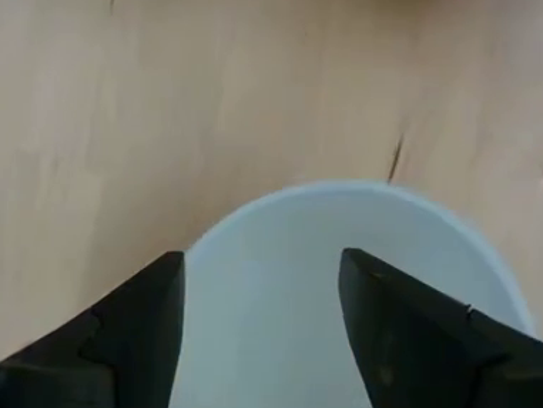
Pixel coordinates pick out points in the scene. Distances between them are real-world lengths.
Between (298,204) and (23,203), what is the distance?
0.135 m

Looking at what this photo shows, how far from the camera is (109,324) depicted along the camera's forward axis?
0.065 metres

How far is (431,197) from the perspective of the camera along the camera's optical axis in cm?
26.3

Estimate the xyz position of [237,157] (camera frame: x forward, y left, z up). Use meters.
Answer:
(0.241, 0.018, 0.024)

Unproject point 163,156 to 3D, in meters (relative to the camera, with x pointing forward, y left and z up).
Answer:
(0.230, 0.055, 0.024)

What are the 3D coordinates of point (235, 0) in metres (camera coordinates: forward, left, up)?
(0.242, 0.019, 0.108)

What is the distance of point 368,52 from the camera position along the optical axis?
0.842 ft

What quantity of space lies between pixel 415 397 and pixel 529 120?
0.819ft

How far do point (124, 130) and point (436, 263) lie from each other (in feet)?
0.512

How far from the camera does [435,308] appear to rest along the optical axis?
0.256 feet

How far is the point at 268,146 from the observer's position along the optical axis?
246 millimetres

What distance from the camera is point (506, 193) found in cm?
27.2

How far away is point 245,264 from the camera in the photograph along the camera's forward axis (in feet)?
0.668

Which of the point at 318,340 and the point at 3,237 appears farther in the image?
the point at 318,340

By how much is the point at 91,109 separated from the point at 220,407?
0.521 feet

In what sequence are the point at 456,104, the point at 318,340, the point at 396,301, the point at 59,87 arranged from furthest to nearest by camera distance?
the point at 456,104
the point at 318,340
the point at 59,87
the point at 396,301

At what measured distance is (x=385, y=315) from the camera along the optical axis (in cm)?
8.2

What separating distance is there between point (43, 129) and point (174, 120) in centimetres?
6.5

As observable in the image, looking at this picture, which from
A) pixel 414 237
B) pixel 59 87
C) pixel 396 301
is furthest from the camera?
pixel 59 87

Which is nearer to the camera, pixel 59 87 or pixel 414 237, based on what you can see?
pixel 414 237

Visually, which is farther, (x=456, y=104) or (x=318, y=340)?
(x=456, y=104)

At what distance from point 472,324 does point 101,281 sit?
0.188m

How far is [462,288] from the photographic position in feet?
0.643
